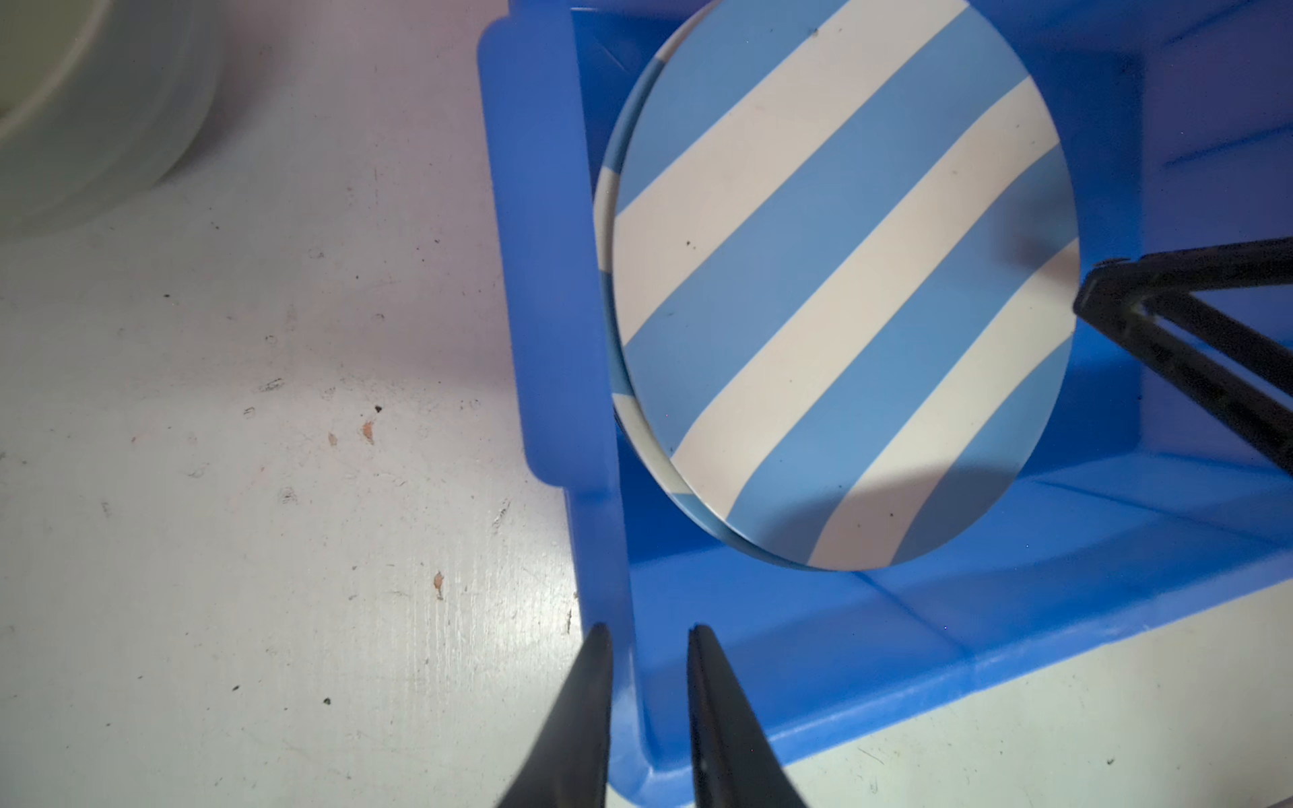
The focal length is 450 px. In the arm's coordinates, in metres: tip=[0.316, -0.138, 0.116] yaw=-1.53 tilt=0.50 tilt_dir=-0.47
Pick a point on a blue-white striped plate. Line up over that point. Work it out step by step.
Blue-white striped plate: pixel (846, 242)
Where the gripper would land: (636, 635)
Offset right in the image ≈ 0.090 m
Offset up in the image ≈ 0.100 m
Image right, in the arm's axes = (cos(yaw), sin(yaw)) = (cos(-1.53), sin(-1.53)) = (0.041, -0.999)
Image up, in the arm's axes = (-sin(yaw), cos(yaw)) = (0.999, 0.041)
Move = offset right × image right + offset up × image up = 0.090 × (0.041, -0.999) + 0.100 × (0.999, 0.041) = (0.104, -0.086) m
Goal = tip + move = (0.316, -0.138) + (0.104, -0.086) = (0.420, -0.224) m
Distance to move = √(0.104² + (-0.086)²) = 0.135 m
Lined up to begin with (within 0.02 m)? 0.135 ≥ 0.02, so no
